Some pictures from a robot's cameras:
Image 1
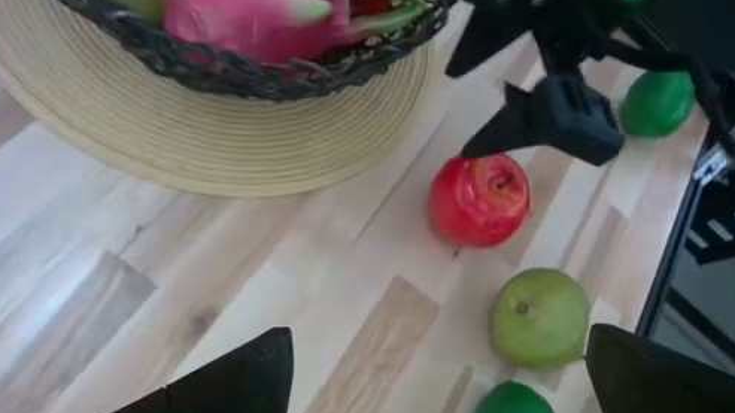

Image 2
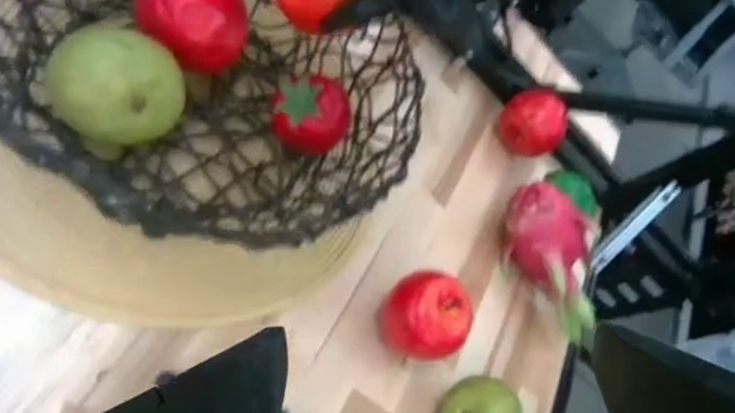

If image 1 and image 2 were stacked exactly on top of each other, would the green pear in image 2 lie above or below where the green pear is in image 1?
Above
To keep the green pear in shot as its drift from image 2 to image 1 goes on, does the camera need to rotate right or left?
Right
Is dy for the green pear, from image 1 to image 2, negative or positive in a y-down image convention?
Negative
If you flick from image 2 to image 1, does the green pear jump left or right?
Right
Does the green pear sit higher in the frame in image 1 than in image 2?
No
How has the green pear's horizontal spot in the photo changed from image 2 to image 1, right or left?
Right
